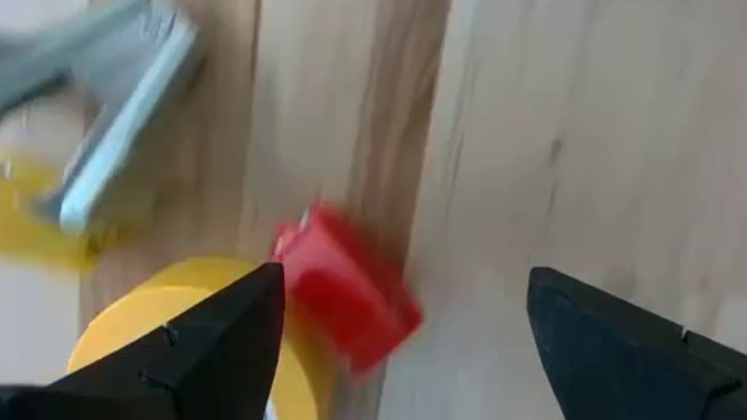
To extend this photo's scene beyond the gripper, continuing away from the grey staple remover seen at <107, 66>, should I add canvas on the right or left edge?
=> right
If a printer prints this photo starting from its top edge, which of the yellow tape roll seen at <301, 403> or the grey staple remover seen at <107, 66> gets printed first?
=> the grey staple remover
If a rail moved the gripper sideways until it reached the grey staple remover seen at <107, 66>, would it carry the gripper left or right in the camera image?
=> left
